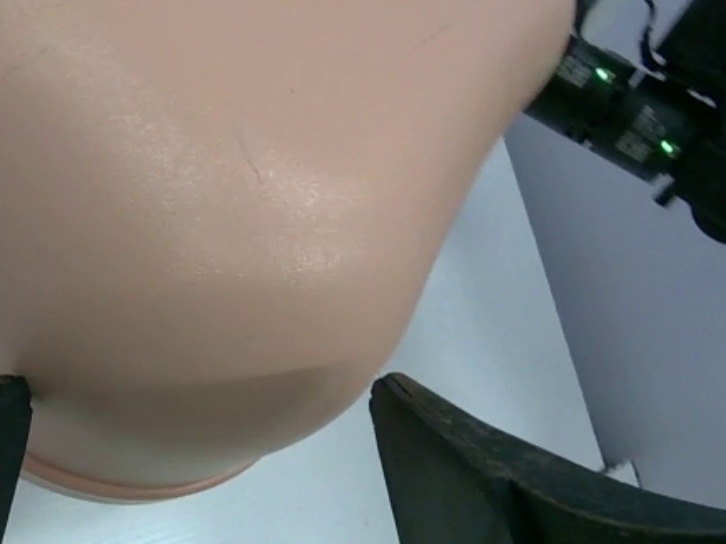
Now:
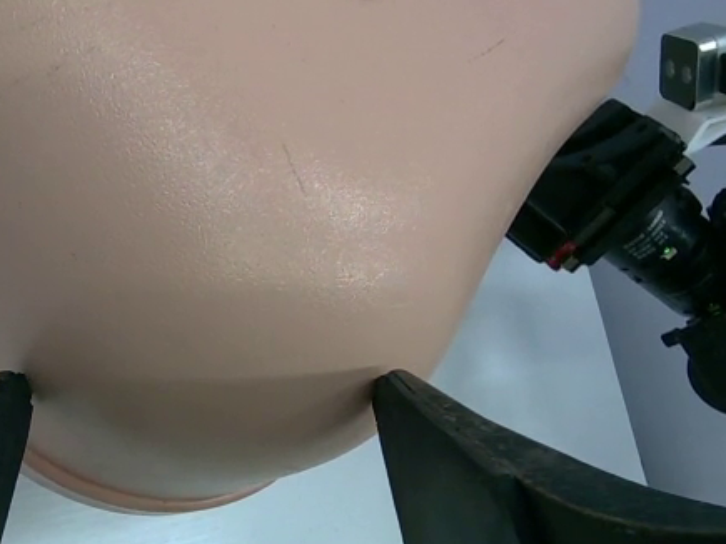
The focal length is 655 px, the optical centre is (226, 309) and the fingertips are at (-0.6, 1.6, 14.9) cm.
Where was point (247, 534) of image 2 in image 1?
[213, 518]
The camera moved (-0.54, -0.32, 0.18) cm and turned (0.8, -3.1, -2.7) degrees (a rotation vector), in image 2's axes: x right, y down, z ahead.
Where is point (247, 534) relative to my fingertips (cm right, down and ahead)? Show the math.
In image 1: (213, 518)
Lens distortion: small
With the camera's turn undone = (213, 518) rotated by (-0.8, 3.1, 2.7) degrees = (238, 528)
Shift in x = 238 − 247 = -9 px, too small to triangulate
Depth by eye ≈ 37.1 cm
Right of the camera = (x − centre x) × depth / focal length = (247 − 226) × 37.1 / 655 = 1.2 cm
Down from the camera = (y − centre y) × depth / focal length = (534 − 309) × 37.1 / 655 = 12.7 cm
Offset = (right, down, depth) − fingertips = (1.2, 12.7, 37.1) − (-0.6, 1.6, 14.9) = (1.8, 11.1, 22.2) cm
Would closing now pinch that exact spot? no
